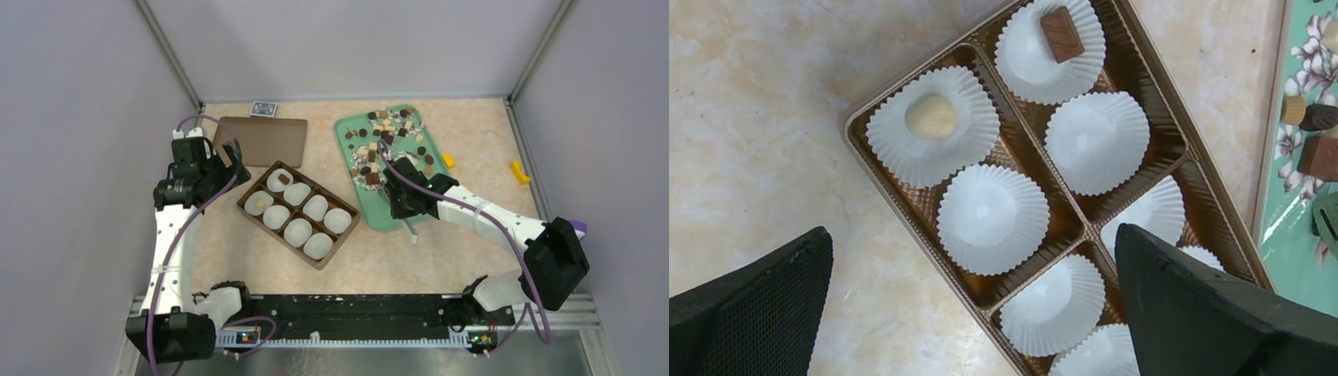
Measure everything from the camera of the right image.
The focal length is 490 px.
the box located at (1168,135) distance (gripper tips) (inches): 10.2
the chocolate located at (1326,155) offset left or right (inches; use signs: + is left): -12.2
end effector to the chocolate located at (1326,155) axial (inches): 8.1
